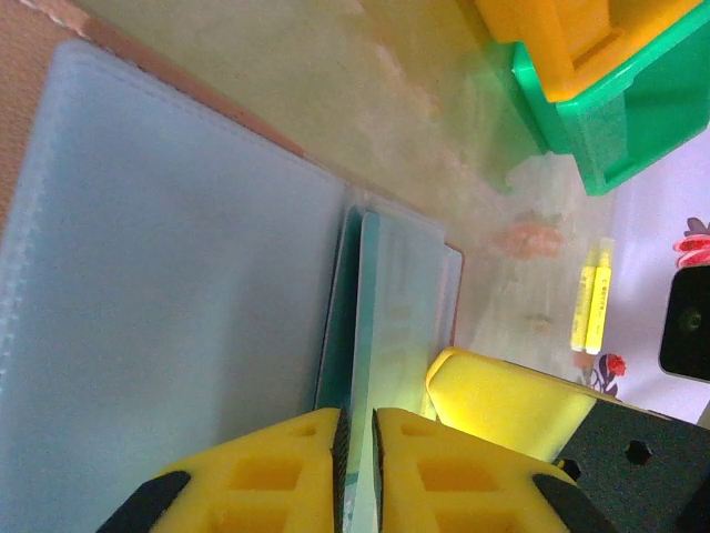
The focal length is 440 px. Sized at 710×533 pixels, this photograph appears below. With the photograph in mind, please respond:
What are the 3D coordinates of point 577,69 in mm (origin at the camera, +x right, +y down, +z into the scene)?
(80, -71, 155)

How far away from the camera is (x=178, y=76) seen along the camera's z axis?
7.3 cm

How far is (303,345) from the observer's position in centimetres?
9.7

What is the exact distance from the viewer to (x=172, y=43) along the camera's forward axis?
72 mm

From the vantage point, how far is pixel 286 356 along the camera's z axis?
0.093m

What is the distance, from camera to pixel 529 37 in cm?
14.4

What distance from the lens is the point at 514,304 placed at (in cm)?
24.7

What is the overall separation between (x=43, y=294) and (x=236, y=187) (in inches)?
1.33

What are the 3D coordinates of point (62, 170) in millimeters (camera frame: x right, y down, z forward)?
(-40, -13, 59)

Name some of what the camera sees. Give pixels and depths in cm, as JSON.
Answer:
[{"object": "yellow marker", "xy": [599, 302], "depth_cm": 49.1}]

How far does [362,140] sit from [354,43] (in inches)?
0.94

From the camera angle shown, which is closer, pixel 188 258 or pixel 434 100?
pixel 188 258

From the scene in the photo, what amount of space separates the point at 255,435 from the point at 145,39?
0.067m

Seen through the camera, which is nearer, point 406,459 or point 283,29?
point 406,459

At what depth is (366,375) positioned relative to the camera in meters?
0.107

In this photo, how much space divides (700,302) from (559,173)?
0.558 feet

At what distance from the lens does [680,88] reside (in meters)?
0.240

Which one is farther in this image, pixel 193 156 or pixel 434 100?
pixel 434 100
